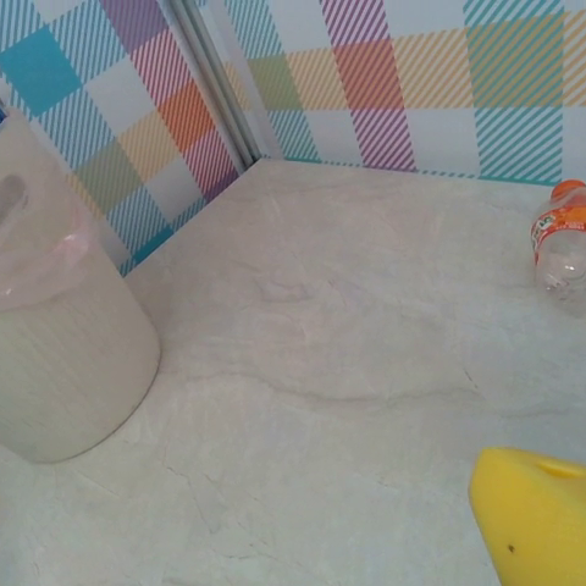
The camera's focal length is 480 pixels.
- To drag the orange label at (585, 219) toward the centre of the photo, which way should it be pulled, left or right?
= left
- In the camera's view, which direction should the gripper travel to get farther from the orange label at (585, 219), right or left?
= left
